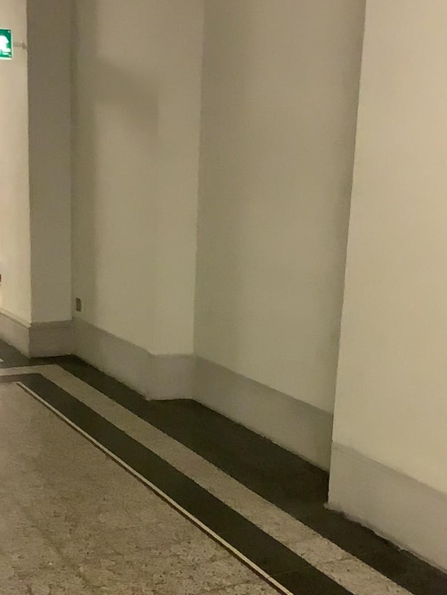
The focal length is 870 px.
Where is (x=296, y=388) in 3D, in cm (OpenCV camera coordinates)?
(39, 49, 463)

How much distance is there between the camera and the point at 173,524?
3.64 m

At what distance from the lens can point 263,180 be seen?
4.83 metres

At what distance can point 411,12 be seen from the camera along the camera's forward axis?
134 inches

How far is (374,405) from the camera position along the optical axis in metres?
3.76

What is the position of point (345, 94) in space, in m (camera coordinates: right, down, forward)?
(0.57, -0.96, 4.20)

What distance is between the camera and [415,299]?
3.47 m

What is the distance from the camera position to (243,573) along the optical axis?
325cm

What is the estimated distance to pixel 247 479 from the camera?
13.7 feet

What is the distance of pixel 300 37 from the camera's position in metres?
4.44

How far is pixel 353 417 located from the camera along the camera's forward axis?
3.91m

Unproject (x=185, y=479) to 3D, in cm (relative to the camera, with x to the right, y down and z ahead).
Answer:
(-18, 87, 413)
